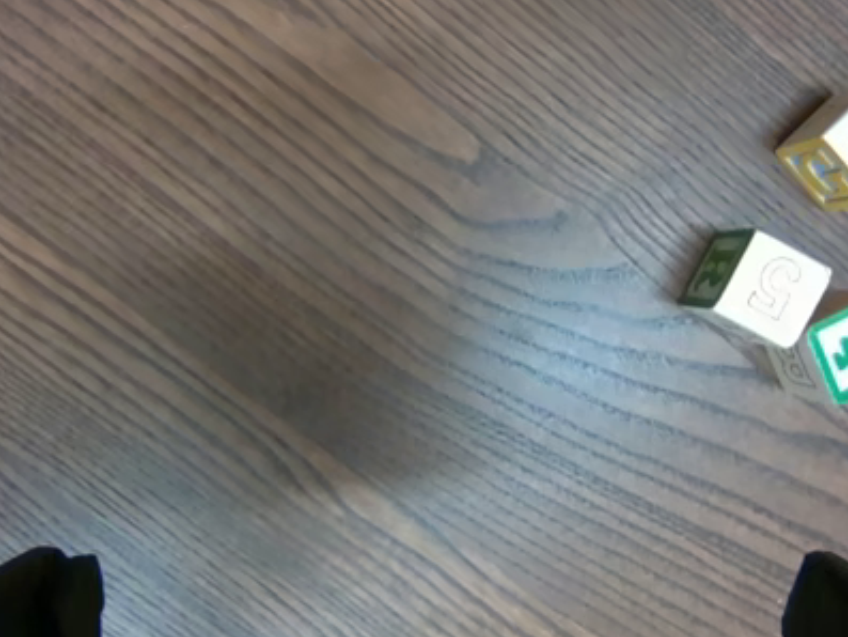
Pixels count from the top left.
1. how far left-right is the pale picture cube @ <759, 283> relative to the hand
right: 0.112 m
2. how far till the fingertips are even with the pale picture cube @ <759, 283>
0.141 m
